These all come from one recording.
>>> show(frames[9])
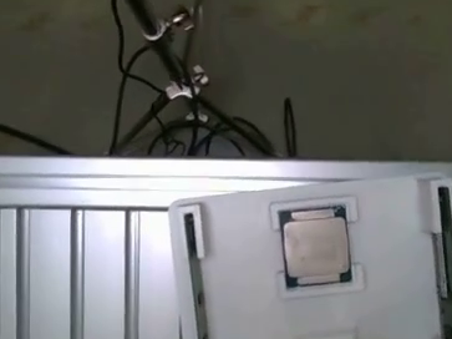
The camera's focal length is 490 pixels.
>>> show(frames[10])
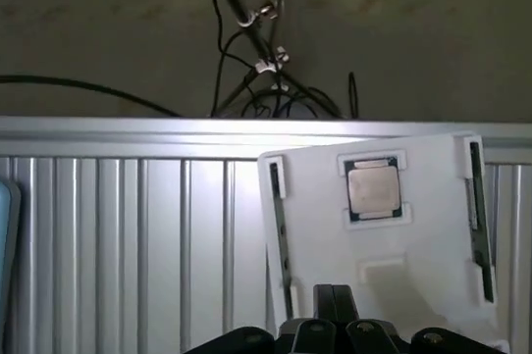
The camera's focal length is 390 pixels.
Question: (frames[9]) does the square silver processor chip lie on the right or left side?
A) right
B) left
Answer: A

